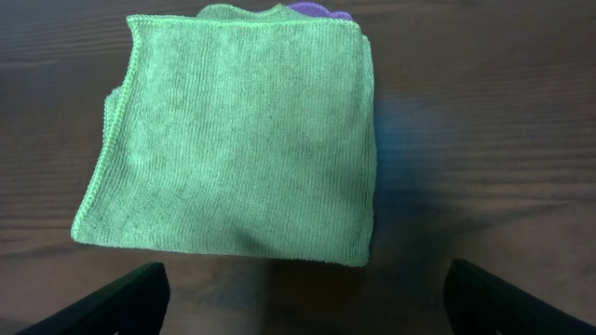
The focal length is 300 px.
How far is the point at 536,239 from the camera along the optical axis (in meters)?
0.162

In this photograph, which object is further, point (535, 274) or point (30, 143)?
point (30, 143)

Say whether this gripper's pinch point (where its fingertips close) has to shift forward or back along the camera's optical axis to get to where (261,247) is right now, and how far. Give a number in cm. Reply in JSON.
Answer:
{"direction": "forward", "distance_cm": 5.2}

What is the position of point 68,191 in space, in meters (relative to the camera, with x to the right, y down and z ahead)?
(-0.174, 0.017, 0.224)

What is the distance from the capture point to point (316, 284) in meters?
0.168

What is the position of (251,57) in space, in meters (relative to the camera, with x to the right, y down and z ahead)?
(-0.026, -0.060, 0.163)

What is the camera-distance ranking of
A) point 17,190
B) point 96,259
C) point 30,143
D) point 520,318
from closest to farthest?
1. point 520,318
2. point 96,259
3. point 17,190
4. point 30,143

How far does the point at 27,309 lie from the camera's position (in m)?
0.186

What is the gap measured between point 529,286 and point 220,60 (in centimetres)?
20.1

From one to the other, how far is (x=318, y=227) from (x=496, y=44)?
0.674 ft

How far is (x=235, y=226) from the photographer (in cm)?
14.9

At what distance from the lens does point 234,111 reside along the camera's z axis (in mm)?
162

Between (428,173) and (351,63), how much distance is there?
85mm

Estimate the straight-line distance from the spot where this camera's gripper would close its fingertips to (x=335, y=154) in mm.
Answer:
72

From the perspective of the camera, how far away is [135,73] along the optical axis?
0.558 ft

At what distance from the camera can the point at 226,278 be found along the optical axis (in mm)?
177

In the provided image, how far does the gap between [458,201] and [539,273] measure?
5.1cm

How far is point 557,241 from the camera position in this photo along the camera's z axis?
160mm

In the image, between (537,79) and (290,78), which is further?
(537,79)

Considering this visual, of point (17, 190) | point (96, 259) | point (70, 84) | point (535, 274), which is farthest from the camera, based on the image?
point (70, 84)

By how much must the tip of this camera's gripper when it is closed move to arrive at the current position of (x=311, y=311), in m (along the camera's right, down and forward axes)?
(0.007, 0.043, 0.067)

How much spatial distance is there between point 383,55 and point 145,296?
229 millimetres

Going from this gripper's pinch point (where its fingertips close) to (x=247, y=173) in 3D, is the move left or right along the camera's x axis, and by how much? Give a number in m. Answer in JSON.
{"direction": "left", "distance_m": 0.027}

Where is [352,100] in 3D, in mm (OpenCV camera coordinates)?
(27, -34, 155)

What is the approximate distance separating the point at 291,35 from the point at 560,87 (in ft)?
0.614

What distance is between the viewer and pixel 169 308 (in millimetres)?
174

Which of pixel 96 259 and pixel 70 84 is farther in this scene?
pixel 70 84
